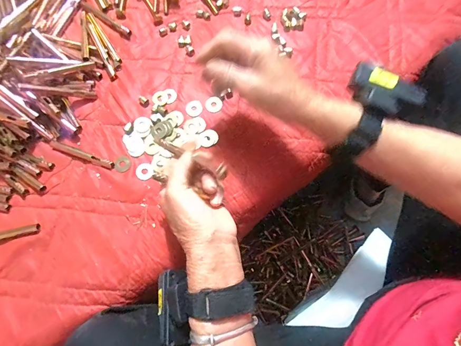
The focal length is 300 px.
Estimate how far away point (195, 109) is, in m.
0.41
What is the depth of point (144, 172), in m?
0.38
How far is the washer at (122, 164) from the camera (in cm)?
38.2
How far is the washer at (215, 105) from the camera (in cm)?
40.3
